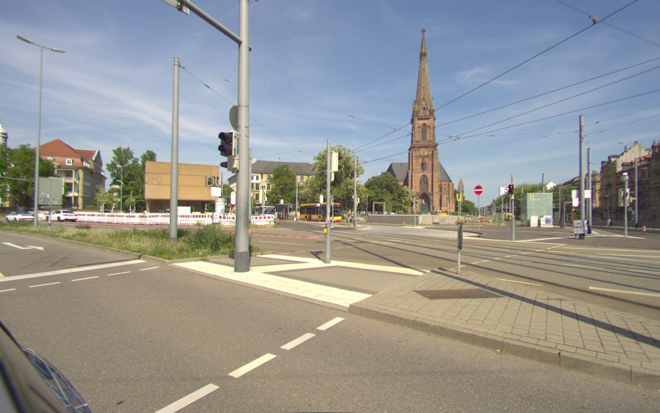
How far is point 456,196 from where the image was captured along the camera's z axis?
49.3 m

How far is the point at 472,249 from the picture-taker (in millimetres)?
14744

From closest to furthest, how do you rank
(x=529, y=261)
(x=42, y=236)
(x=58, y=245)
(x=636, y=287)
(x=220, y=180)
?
(x=636, y=287) → (x=529, y=261) → (x=58, y=245) → (x=42, y=236) → (x=220, y=180)

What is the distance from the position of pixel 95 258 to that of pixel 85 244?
153 inches

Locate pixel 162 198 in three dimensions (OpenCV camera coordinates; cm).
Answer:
(-2113, -92, 4448)

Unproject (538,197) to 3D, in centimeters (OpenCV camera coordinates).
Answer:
(2660, -99, 4281)

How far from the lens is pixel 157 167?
4436cm

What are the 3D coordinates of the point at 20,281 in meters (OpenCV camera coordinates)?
(-6.22, 1.50, 7.02)

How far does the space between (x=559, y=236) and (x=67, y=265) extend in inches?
1069

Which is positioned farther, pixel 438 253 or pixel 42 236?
pixel 42 236

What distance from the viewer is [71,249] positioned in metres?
12.5

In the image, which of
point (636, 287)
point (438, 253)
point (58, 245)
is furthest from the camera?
point (58, 245)

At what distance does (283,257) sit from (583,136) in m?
21.6

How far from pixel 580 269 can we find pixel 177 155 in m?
13.6

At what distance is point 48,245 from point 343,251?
463 inches

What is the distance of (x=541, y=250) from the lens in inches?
561

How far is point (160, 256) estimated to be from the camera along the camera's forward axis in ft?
31.7

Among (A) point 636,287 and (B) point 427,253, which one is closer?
(A) point 636,287

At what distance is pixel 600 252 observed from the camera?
43.5ft

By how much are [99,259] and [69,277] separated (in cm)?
294

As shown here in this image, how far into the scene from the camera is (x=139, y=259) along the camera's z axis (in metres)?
9.85

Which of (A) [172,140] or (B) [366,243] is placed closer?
(A) [172,140]

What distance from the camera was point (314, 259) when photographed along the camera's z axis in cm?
1096
